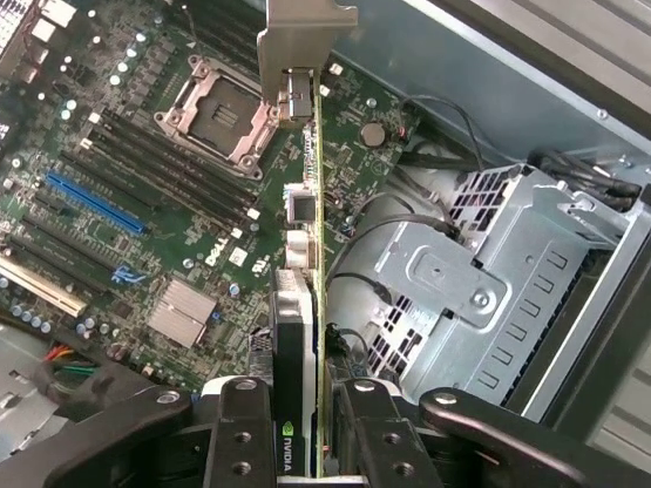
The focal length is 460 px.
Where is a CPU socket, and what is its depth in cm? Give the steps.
Location: (219, 117)
Endpoints: (180, 92), (269, 140)
Size in pixels = sqrt((269 - 180)^2 + (140 - 92)^2) = 101 px
Actual size: about 8.3 cm
Depth = focal length * actual size / size in pixels = 460 * 8.3 / 101 = 37.8 cm
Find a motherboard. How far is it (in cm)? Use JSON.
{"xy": [128, 224], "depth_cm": 37.6}
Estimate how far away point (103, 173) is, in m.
0.381
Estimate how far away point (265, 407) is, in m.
0.096
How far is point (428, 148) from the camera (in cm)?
40.9
